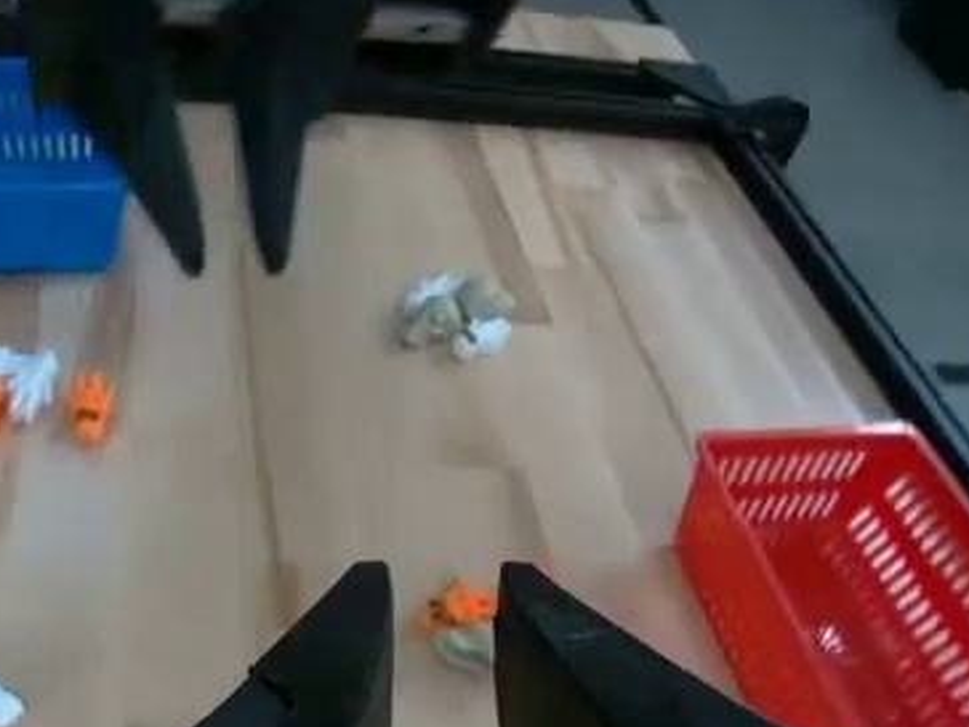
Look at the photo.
[request] Cutting the print down the middle and keeping only the right piece, would you still have most of the orange skeleton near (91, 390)?
[reply] no
[request] To move the orange skeleton farther from the frame's centre, would a left or right pan of the camera help?
[reply] right
